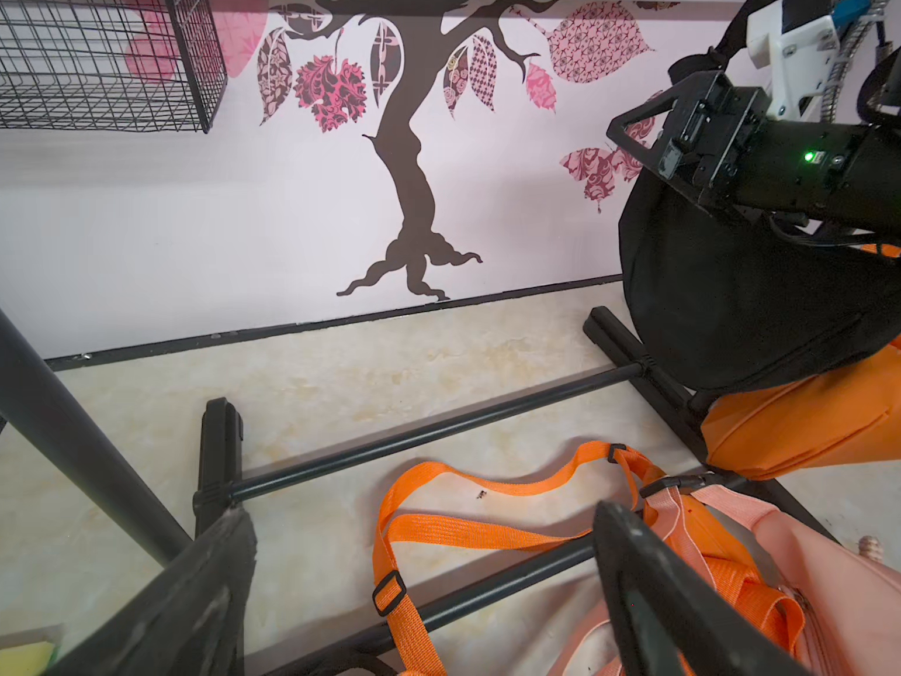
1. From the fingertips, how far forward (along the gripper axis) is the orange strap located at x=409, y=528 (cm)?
About 19.7cm.
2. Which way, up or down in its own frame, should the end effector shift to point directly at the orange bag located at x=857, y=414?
Down.
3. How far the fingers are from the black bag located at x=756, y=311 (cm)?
About 37.7cm.
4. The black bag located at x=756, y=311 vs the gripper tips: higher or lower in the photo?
Higher.
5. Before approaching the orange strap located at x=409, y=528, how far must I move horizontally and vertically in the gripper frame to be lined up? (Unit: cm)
0.9cm to the left and 27.2cm down.
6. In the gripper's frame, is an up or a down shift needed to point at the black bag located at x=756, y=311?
Down.
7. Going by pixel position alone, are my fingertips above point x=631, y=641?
Yes.
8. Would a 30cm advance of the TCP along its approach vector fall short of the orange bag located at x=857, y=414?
No.
